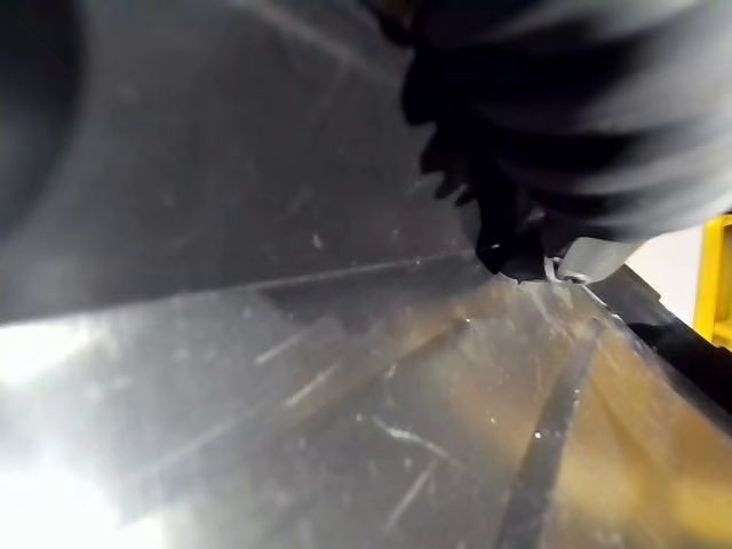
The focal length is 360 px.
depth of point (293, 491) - 0.053 meters.
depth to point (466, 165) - 0.097 meters.
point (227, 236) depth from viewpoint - 0.065 meters.
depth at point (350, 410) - 0.067 meters.
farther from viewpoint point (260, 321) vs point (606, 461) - Point (606, 461).
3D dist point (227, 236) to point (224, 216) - 0.004 meters.
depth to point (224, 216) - 0.063 meters.
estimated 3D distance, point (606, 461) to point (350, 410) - 0.080 meters.
